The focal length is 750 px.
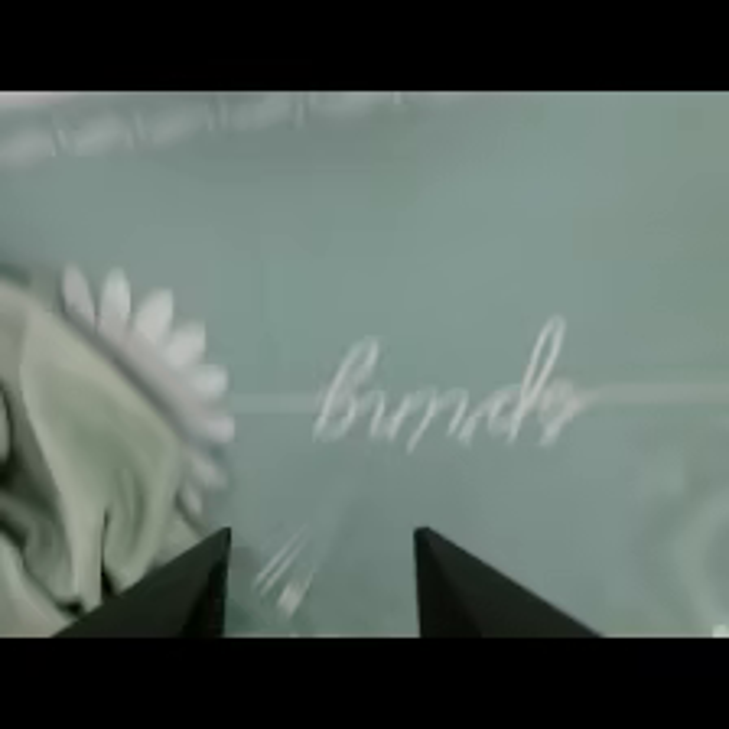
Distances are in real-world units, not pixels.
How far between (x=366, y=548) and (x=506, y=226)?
0.476 feet

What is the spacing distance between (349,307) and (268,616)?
0.501 feet

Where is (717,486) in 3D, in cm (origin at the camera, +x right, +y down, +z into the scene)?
(14.2, 2.9, 26.6)

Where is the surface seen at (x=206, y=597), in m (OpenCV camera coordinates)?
(-0.024, 0.042, 0.164)

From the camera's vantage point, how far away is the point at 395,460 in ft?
1.001

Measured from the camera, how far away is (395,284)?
28.5 cm

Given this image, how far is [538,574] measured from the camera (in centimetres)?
29.8

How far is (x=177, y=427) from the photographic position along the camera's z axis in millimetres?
337

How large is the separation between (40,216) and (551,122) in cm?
21.3

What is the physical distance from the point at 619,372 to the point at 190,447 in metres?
0.183

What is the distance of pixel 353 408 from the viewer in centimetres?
30.6

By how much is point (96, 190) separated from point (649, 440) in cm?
24.0

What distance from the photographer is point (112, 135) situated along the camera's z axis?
0.304 m

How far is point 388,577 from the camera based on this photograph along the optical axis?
1.057ft

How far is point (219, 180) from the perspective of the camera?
295 mm

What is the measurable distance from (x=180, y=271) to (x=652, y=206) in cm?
18.0

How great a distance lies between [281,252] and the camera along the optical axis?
296 mm

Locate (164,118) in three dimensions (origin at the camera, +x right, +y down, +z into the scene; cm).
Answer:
(-6.0, -11.3, 29.5)
